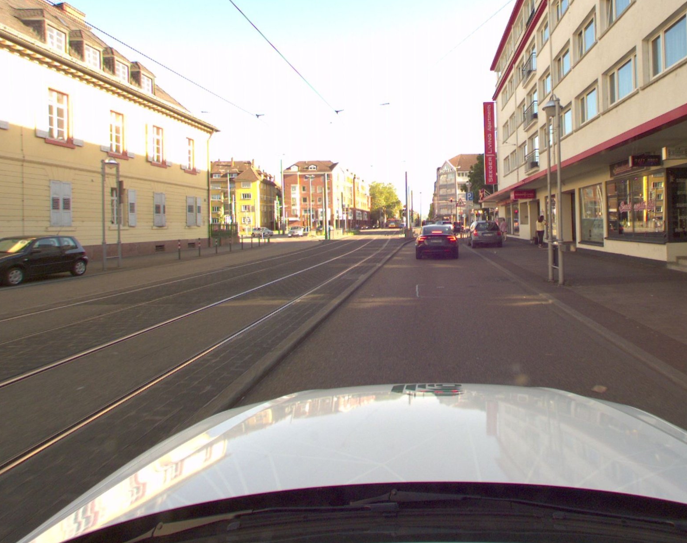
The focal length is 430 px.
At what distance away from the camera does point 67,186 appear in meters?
21.9

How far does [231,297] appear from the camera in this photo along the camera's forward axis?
954cm

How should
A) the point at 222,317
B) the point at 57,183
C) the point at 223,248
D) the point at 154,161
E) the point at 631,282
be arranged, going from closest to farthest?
the point at 222,317 < the point at 631,282 < the point at 57,183 < the point at 154,161 < the point at 223,248

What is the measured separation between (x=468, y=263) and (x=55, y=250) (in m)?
14.2

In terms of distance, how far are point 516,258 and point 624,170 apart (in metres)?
5.41

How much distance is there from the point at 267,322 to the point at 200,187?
92.7 ft

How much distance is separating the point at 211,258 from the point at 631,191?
20003 mm

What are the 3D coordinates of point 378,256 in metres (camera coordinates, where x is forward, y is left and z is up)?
(19.32, -1.69, 0.69)

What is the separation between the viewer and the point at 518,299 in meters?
8.06

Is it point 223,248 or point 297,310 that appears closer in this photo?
point 297,310

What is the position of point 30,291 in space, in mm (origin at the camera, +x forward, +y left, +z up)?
(13474, 8179, -416)

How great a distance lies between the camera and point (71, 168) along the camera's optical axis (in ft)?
72.3

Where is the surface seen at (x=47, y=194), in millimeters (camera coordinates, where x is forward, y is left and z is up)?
(20891, 12391, 3450)

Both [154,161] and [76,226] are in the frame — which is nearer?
[76,226]

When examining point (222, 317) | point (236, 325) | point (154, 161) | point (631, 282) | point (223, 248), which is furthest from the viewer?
point (223, 248)

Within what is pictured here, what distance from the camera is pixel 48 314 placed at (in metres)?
8.61

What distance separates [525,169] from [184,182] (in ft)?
75.5

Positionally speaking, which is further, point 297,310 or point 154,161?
point 154,161

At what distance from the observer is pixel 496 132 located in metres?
36.8

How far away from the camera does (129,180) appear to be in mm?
25814

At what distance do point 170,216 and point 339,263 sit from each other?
17004 millimetres

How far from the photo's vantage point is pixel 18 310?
9639 millimetres

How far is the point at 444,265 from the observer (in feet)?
49.8
